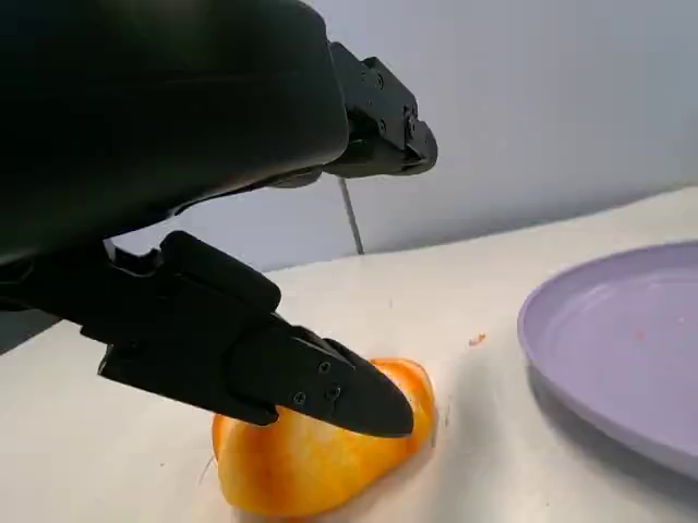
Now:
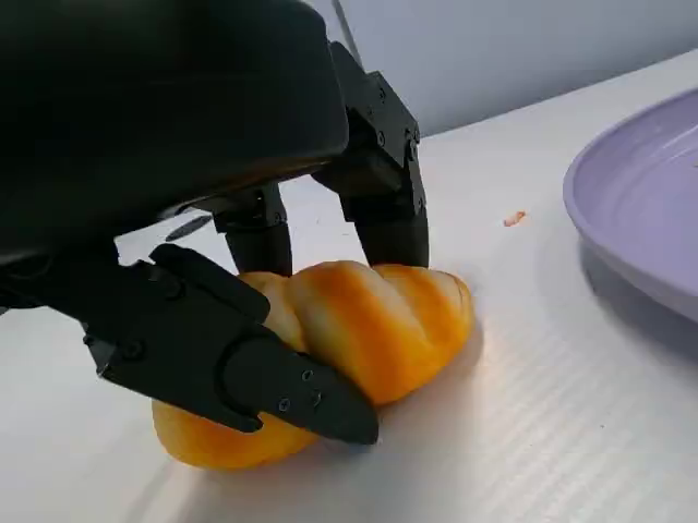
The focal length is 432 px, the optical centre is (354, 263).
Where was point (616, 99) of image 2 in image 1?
[554, 244]
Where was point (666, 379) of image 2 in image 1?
[589, 478]
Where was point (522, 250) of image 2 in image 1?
[484, 367]
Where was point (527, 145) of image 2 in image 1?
[485, 274]
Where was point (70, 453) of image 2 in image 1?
out of view
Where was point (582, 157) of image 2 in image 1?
[530, 300]
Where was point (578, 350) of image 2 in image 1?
[528, 453]
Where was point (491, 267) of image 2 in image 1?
[459, 379]
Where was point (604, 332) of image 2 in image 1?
[547, 440]
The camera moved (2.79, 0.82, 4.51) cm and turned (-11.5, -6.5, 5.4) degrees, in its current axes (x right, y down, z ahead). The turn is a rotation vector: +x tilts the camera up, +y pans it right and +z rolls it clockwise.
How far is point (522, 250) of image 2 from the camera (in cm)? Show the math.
Same point in image 1: (484, 367)
Lens distortion: small
Corrected for the turn = (484, 367) rotated by (11.5, 6.5, -5.4) degrees = (541, 266)
Parallax in x = 541 - 522 = 19 px
Pixels from centre = 541 - 354 = 187 px
Depth = (focal length * move right - pixels from centre * move ahead) / parallax = (432 * 2.79 - 187 * 4.51) / 19 = (1205.28 - 843.37) / 19 = 361.91 / 19 = 19.0 cm
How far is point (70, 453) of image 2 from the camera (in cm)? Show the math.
Same point in image 1: out of view, so can't triangulate
Estimated depth: about 19.5 cm
